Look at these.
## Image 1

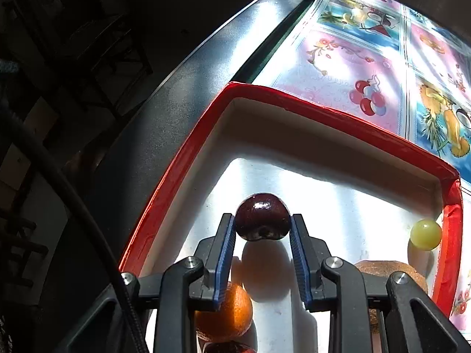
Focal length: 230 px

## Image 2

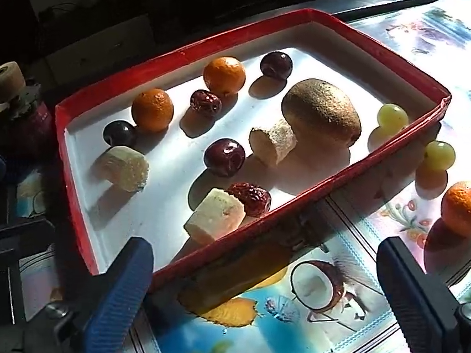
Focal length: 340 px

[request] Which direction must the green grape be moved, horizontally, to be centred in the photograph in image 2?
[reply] Left
